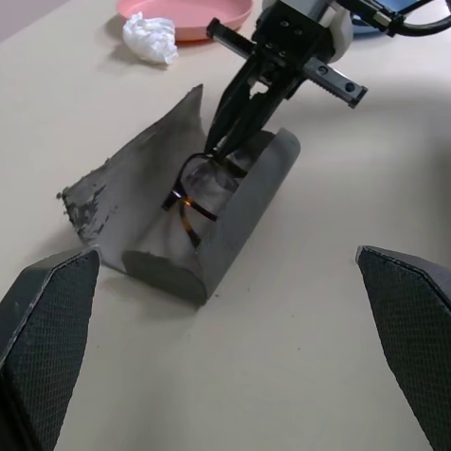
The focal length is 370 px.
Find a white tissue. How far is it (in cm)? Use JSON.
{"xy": [149, 38], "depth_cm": 41.9}
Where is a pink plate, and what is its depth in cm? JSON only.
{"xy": [190, 10], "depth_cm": 54.8}
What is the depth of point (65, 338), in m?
0.08
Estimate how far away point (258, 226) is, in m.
0.25
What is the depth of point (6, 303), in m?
0.07
